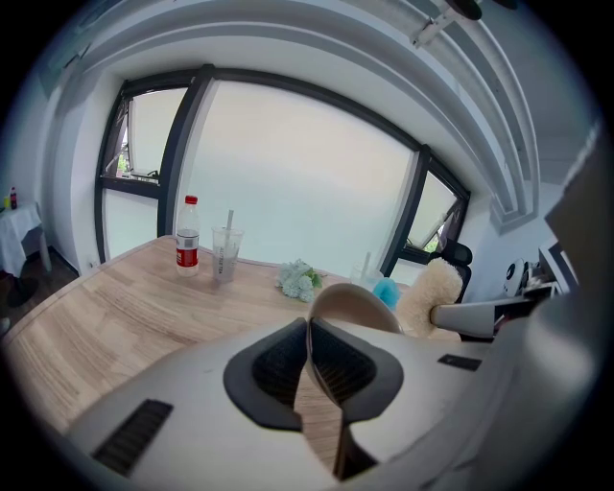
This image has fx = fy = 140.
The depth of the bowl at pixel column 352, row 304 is 14.5 centimeters.
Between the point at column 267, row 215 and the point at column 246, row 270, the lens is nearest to the point at column 246, row 270.
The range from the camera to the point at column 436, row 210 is 120.8 centimeters.
